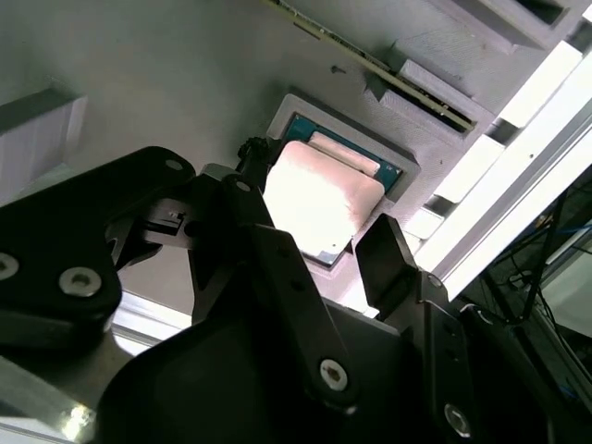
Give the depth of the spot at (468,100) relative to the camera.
around 4.5 in
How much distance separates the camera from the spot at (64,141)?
around 5.7 in
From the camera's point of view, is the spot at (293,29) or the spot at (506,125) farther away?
the spot at (506,125)
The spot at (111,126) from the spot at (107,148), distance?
around 0.4 in
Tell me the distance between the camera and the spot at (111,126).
around 5.8 in
